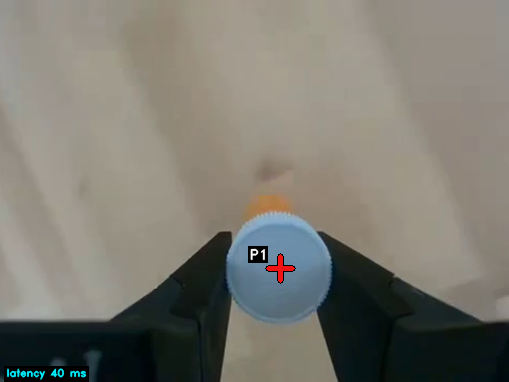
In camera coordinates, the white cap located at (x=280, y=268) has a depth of 80 millimetres.
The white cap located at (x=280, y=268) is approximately 24 millimetres in width.
